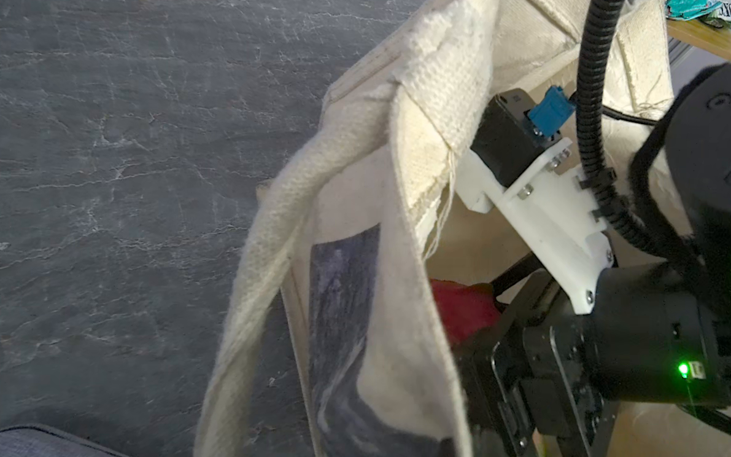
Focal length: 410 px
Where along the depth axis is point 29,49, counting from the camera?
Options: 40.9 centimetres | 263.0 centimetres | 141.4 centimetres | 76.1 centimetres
40.9 centimetres
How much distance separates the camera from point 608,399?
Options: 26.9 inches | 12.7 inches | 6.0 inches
6.0 inches
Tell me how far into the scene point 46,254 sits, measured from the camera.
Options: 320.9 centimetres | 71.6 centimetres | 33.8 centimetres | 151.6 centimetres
33.8 centimetres
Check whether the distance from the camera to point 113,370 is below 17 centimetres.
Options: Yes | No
No
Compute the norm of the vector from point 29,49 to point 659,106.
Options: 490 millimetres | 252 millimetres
490 millimetres
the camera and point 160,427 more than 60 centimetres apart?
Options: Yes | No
No
